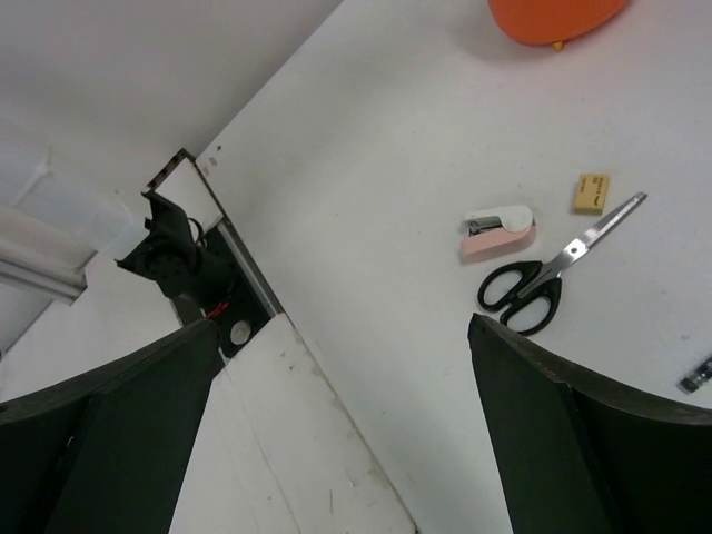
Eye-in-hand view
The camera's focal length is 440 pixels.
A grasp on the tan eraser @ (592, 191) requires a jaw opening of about 2.4 centimeters.
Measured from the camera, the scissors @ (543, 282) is 35.8 centimeters away.
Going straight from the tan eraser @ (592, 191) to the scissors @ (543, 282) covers 8.5 centimeters.
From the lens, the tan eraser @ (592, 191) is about 36.0 centimeters away.
